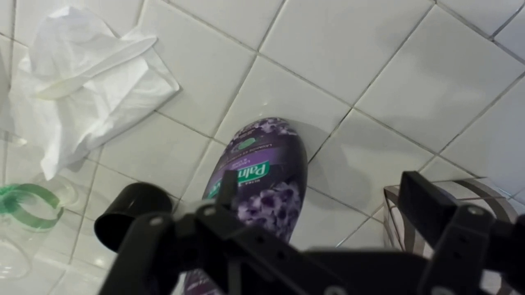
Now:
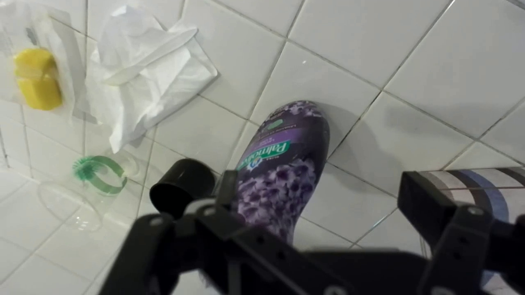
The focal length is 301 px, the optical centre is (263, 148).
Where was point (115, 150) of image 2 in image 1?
[48, 177]
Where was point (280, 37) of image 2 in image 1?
[251, 51]
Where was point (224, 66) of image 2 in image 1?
[187, 80]
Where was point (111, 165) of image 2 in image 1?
[42, 194]
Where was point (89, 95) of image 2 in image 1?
[14, 111]
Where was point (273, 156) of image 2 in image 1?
[252, 179]
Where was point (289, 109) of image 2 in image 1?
[260, 126]
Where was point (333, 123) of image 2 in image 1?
[305, 141]
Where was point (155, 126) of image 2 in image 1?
[100, 146]
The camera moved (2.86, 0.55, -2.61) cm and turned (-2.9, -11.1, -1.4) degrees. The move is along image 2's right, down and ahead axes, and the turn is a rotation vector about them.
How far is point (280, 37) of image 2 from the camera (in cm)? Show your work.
Match in image 1: (251, 51)
Lens distortion: small
With the camera's turn undone = (251, 51) rotated by (2.9, 11.1, 1.4) degrees = (313, 33)
Shift in x = 313 − 280 = 33 px
Pixels from centre = 313 − 263 = 50 px
Depth = (focal length × move right − pixels from centre × move ahead) / shift = (301 × 2.86 − 50 × (-2.61)) / 33 = (860.86 − (-130.5)) / 33 = 991.36 / 33 = 30.0 cm
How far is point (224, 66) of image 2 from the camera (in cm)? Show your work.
Match in image 1: (187, 80)
Lens distortion: small
With the camera's turn undone = (187, 80) rotated by (2.9, 11.1, 1.4) degrees = (248, 65)
Shift in x = 248 − 224 = 24 px
Pixels from centre = 248 − 263 = -15 px
Depth = (focal length × move right − pixels from centre × move ahead) / shift = (301 × 2.86 − (-15) × (-2.61)) / 24 = (860.86 − 39.15) / 24 = 821.71 / 24 = 34.2 cm
